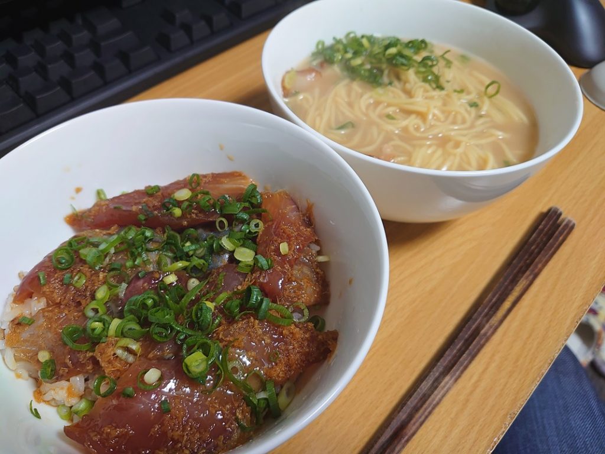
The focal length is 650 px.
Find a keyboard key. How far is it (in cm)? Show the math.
Position in the image: (46, 98)
Endpoints: (25, 101), (67, 94)
Span in pixels = √((67 − 25)² + (101 − 94)²) = 43 px
Actual span ≈ 2.0 cm
Depth = focal length × actual span / span in pixels = 650 × 2.0 / 43 = 30.2 cm
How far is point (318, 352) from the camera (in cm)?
21.6
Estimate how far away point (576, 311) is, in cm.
26.1
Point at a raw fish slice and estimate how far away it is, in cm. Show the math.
Position in the image: (154, 206)
Endpoints: (67, 223), (250, 182)
Span in pixels = √((250 − 67)² + (223 − 182)²) = 188 px
Actual span ≈ 7.1 cm
Depth = focal length × actual span / span in pixels = 650 × 7.1 / 188 = 24.5 cm
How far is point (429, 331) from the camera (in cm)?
25.3
